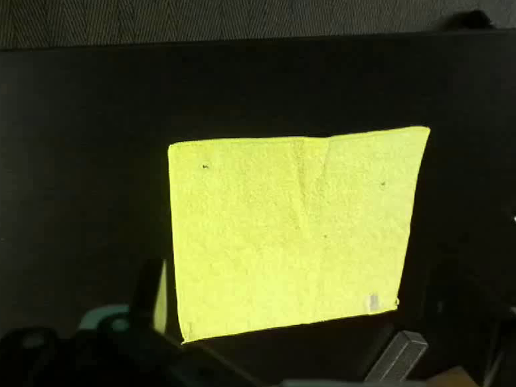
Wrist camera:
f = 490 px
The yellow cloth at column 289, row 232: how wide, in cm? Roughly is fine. 36 centimeters
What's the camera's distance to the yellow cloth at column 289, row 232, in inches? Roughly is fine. 27 inches
